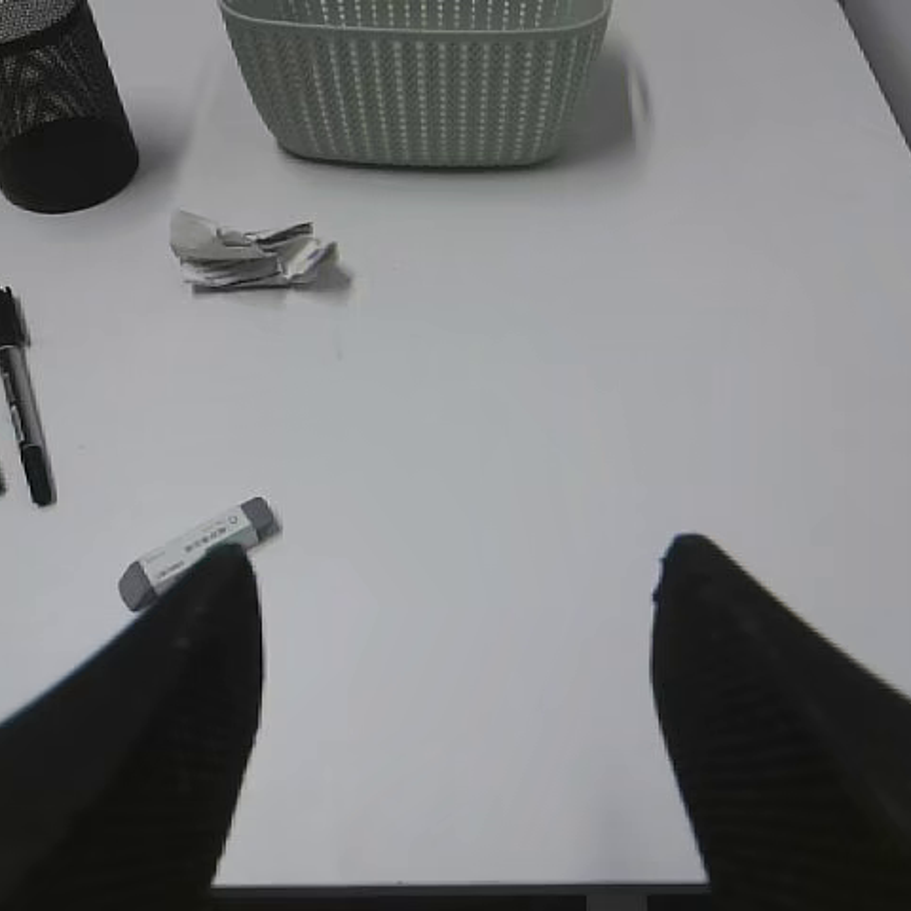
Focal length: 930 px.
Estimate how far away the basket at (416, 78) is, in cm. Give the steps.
Actual size ≈ 17.5 cm
Opposite edges: (247, 84), (585, 84)
Apparent size = 585 - 247 = 338 px
Distance = focal length * actual size / apparent size = 930 * 17.5 / 338 = 48.2 cm
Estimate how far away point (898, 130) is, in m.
0.54
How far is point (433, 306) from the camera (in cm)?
45.9
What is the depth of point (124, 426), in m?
0.41
